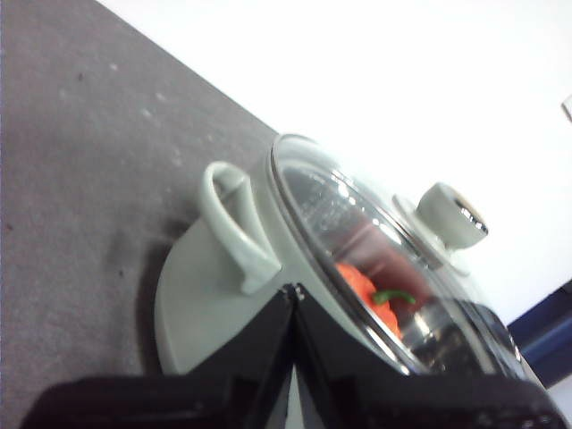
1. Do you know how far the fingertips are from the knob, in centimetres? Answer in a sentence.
The Euclidean distance from the gripper fingertips to the knob is 16 centimeters.
